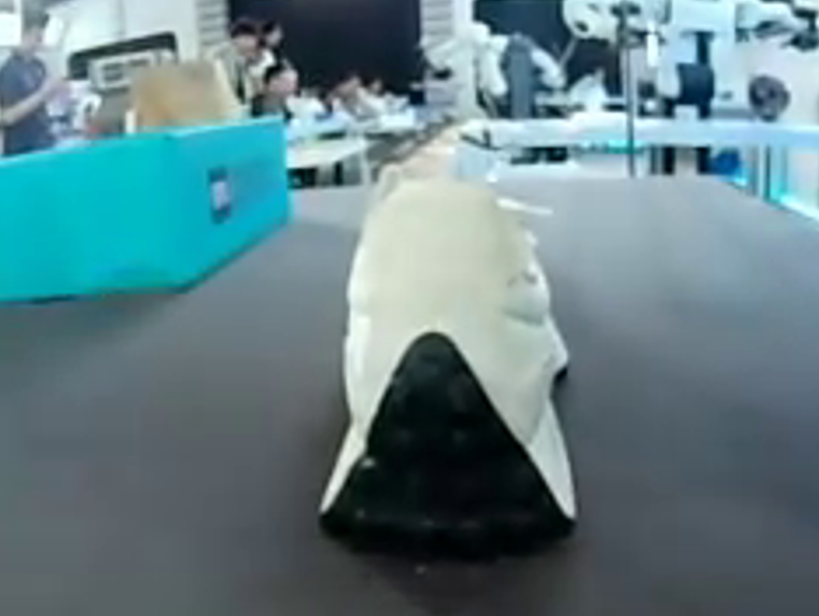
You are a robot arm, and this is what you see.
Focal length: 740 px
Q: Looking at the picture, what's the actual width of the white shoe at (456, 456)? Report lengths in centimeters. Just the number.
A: 7.1
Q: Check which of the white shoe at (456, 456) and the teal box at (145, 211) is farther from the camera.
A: teal box
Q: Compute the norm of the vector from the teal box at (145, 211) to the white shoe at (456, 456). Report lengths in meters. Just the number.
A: 0.488
